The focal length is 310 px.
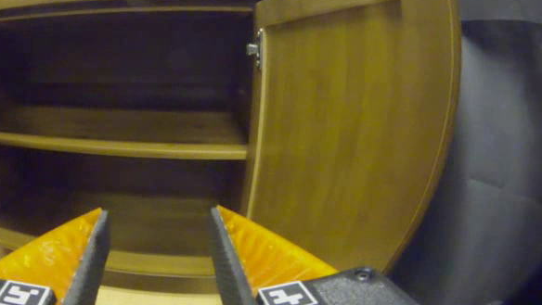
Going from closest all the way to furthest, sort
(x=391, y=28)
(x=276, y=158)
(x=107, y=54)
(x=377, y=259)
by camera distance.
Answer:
(x=391, y=28), (x=377, y=259), (x=276, y=158), (x=107, y=54)

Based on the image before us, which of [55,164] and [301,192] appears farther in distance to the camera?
[55,164]

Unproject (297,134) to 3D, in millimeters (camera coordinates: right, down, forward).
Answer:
(26, -18, 287)

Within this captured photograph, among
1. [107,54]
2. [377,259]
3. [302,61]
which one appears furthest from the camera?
[107,54]

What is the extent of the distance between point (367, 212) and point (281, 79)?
0.19 metres

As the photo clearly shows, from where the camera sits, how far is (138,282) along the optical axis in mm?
540

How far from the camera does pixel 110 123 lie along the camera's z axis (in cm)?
48.0

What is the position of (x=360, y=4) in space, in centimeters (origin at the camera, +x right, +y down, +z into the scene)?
(6.5, -9.7, 16.2)

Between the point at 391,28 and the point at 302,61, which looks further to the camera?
the point at 302,61

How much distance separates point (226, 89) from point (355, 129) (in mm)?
544

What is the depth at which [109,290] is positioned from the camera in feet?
1.61

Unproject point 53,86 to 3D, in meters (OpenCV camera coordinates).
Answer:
(-0.526, -0.171, 0.567)

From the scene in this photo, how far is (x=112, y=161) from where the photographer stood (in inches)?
27.71

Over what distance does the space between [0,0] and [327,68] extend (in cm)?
43.8

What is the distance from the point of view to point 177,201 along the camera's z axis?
754mm

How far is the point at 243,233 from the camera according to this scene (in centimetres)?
13.1

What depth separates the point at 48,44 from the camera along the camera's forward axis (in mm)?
526

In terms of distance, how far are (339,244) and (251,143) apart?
23.5cm

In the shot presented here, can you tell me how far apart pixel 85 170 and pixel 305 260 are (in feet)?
2.53

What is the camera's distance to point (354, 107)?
19.7 centimetres

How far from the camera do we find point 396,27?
0.14 metres

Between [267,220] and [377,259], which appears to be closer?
[377,259]

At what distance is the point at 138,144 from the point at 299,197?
0.25 metres
